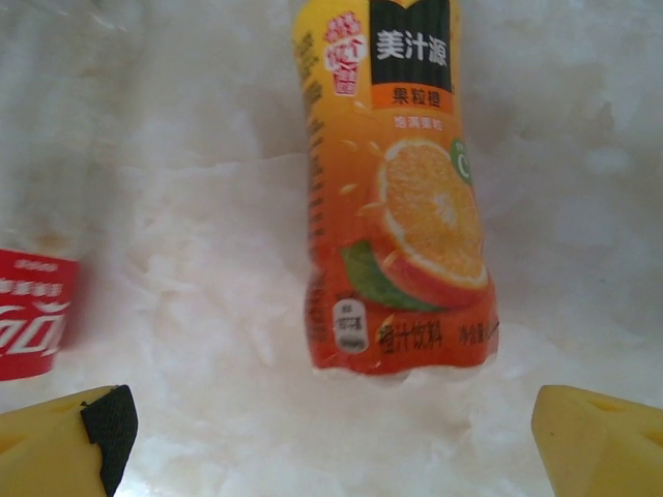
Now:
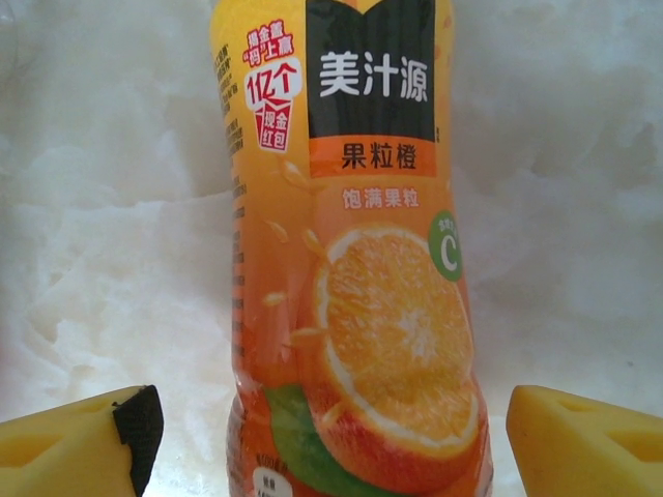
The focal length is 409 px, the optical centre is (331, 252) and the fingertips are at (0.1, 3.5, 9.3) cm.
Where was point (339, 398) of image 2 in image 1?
[395, 246]
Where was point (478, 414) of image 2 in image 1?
[487, 277]
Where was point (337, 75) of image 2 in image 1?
[389, 45]
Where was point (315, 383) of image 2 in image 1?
[378, 238]
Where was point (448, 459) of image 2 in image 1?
[467, 289]
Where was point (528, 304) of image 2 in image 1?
[523, 235]
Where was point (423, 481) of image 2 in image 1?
[451, 300]
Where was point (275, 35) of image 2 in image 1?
[347, 22]
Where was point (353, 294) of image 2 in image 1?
[403, 180]
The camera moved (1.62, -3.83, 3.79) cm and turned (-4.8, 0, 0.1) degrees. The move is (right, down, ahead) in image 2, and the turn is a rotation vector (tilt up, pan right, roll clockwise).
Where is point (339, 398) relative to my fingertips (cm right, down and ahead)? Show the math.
Same point in image 1: (395, 246)
Lens distortion: small
With the camera's turn undone = (395, 246) rotated by (4.8, 0, -0.1) degrees = (395, 211)
Shift in y = 211 - 398 = -187 px
Pixels from centre = 211 - 252 = -41 px
Depth = (focal length * move down - pixels from centre * move ahead) / shift = (409 * (-3.83) - (-41) * 3.79) / (-187) = (-1566.47 - (-155.39)) / (-187) = -1411.08 / (-187) = 7.5 cm
Right of the camera = (x - centre x) * depth / focal length = (339 - 331) * 7.5 / 409 = 0.1 cm
Down from the camera = (y - centre y) * depth / focal length = (398 - 252) * 7.5 / 409 = 2.7 cm
Offset = (right, down, depth) - fingertips = (0.1, 2.7, 7.5) - (0.1, 3.5, 9.3) = (0.0, -0.8, -1.8) cm
If I closed now, would that point be between the fingertips? maybe
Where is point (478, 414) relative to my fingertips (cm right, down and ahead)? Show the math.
Same point in image 1: (487, 277)
Lens distortion: small
With the camera's turn undone = (487, 277) rotated by (4.8, 0, -0.1) degrees = (487, 242)
Shift in y = 242 - 414 = -172 px
Pixels from centre = 242 - 252 = -10 px
Depth = (focal length * move down - pixels from centre * move ahead) / shift = (409 * (-3.83) - (-10) * 3.79) / (-172) = (-1566.47 - (-37.9)) / (-172) = -1528.57 / (-172) = 8.9 cm
Right of the camera = (x - centre x) * depth / focal length = (478 - 331) * 8.9 / 409 = 3.2 cm
Down from the camera = (y - centre y) * depth / focal length = (414 - 252) * 8.9 / 409 = 3.5 cm
Offset = (right, down, depth) - fingertips = (3.2, 3.5, 8.9) - (0.1, 3.5, 9.3) = (3.1, 0.0, -0.4) cm
If I closed now, would that point be between the fingertips? maybe
